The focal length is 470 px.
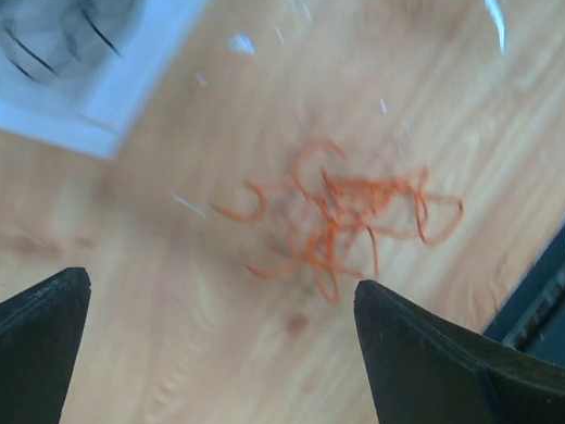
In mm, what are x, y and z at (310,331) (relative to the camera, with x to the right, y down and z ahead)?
(17, 78, 309)

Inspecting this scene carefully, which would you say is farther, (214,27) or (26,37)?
(214,27)

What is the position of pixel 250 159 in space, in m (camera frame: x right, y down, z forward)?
(-0.019, -0.030, 0.270)

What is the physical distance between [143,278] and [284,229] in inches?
3.58

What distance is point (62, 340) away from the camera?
4.74 inches

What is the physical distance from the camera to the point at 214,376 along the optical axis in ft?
1.009

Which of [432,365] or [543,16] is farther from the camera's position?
[543,16]

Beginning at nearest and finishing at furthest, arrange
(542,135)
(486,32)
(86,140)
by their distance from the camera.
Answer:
1. (86,140)
2. (486,32)
3. (542,135)

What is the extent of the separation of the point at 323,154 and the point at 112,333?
0.564ft

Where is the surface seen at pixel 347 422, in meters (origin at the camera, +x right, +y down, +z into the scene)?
(0.045, 0.149, 0.334)

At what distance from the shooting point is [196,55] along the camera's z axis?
250 millimetres

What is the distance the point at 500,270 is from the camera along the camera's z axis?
1.039 feet

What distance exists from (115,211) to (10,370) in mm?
185

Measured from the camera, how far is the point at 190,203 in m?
0.272

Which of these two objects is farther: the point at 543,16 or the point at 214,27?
the point at 543,16

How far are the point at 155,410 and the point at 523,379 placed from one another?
28.5cm

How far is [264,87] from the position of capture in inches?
10.25

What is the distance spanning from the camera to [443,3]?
0.865 ft

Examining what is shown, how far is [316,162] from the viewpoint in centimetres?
27.7

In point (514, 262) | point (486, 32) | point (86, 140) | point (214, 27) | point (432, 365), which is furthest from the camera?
point (514, 262)

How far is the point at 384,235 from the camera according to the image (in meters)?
0.297

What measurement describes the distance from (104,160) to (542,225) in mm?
269

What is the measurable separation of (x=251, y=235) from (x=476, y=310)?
15.9 cm
